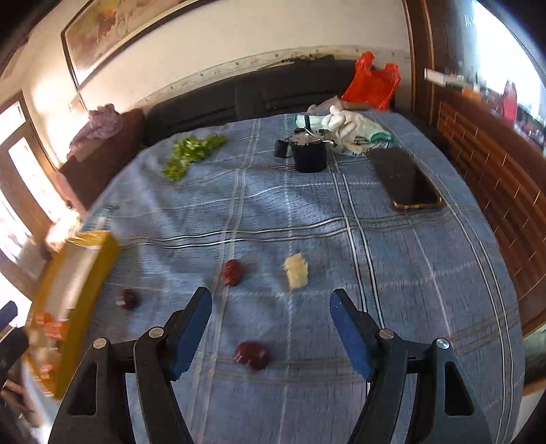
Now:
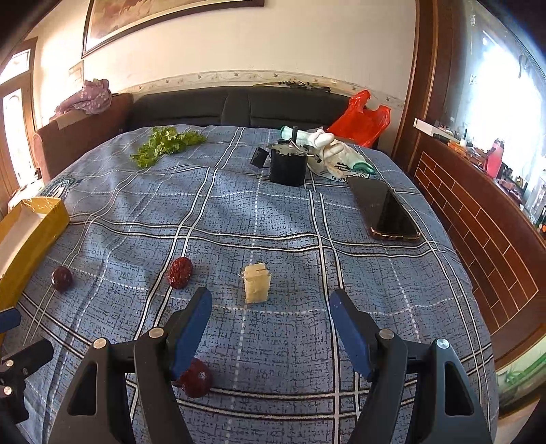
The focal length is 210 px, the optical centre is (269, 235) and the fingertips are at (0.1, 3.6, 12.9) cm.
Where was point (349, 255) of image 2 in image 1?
[376, 231]
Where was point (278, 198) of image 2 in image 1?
[306, 188]
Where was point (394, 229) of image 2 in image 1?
[416, 198]
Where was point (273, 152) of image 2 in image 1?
[292, 144]
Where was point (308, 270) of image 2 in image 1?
[340, 251]
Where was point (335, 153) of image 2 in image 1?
[350, 131]
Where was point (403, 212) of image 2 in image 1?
[423, 178]
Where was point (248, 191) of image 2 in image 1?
[278, 187]
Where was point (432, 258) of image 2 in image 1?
[454, 222]
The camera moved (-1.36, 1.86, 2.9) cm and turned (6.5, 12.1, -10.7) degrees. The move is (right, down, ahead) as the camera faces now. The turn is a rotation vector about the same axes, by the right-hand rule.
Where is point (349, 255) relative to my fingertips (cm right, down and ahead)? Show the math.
Same point in image 1: (376, 231)
Lens distortion: too large to triangulate
Estimated depth ≈ 20.6 cm
Right of the camera ≈ 8.3 cm
Down from the camera ≈ 2.0 cm
Offset = (right, down, depth) - fingertips = (8.3, 2.0, 20.6) - (0.1, 3.6, 12.9) = (8.2, -1.6, 7.7) cm
If I closed now, would that point be between the fingertips? no
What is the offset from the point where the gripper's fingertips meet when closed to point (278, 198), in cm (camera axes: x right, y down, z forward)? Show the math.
Same point in image 1: (306, 188)
Lens distortion: small
Without the rotation = (306, 188) rotated by (-6.5, -12.1, 10.7) degrees = (267, 216)
Shift in y = 216 - 198 = 18 px
Pixels from centre = 216 - 235 = -19 px
Depth = (focal length · move down - pixels from centre · move ahead) / shift = (210 · 1.86 - (-19) · 2.9) / 18 = (390.6 - (-55.1)) / 18 = 445.7 / 18 = 24.8 cm
Right of the camera = (x - centre x) · depth / focal length = (278 - 269) · 24.8 / 210 = 1.1 cm
Down from the camera = (y - centre y) · depth / focal length = (198 - 235) · 24.8 / 210 = -4.4 cm
Offset = (right, down, depth) - fingertips = (1.1, -4.4, 24.8) - (0.1, 3.6, 12.9) = (1.0, -8.0, 11.9) cm
If I closed now, would that point be between the fingertips? no
